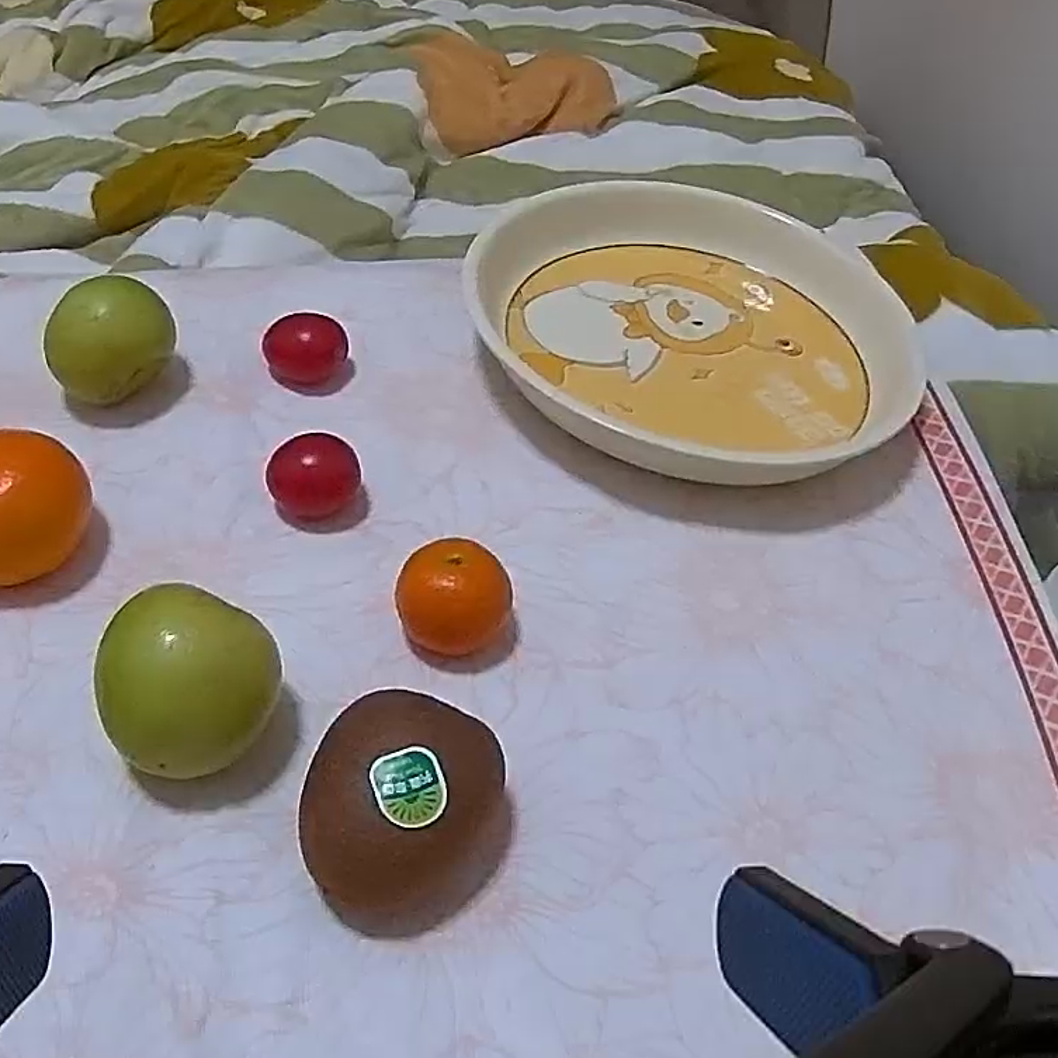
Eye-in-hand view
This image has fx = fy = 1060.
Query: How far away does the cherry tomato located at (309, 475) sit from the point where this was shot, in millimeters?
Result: 368 millimeters from the camera.
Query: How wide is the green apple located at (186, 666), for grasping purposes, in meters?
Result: Looks like 0.053 meters.
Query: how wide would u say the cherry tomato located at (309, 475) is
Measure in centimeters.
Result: 3.3 centimeters wide.
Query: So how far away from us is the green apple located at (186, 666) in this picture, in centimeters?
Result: Close to 28.7 centimeters.
